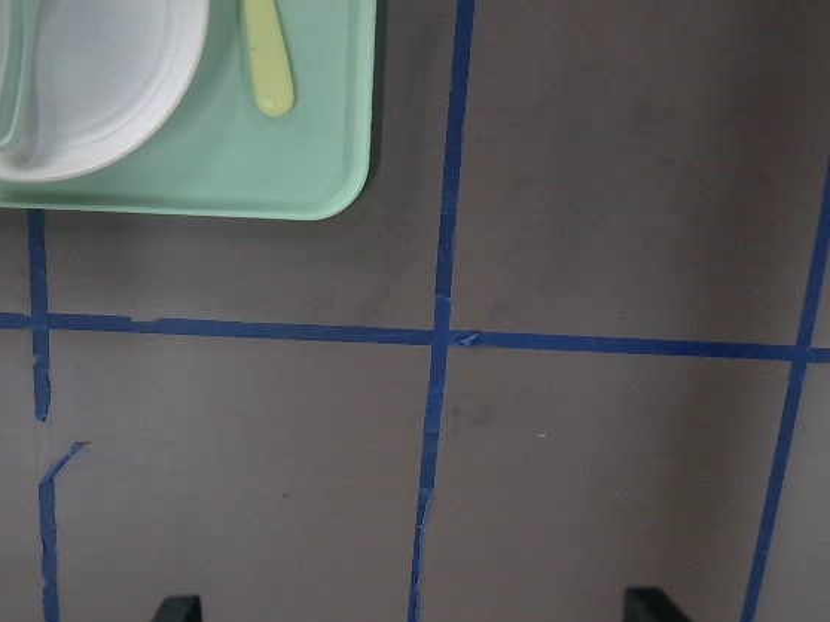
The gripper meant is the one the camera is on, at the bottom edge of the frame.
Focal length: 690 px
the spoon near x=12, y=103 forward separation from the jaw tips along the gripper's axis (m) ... 0.24
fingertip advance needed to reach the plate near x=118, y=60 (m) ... 0.24
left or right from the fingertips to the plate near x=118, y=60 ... left
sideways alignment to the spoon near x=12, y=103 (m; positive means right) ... -0.21
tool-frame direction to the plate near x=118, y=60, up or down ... up
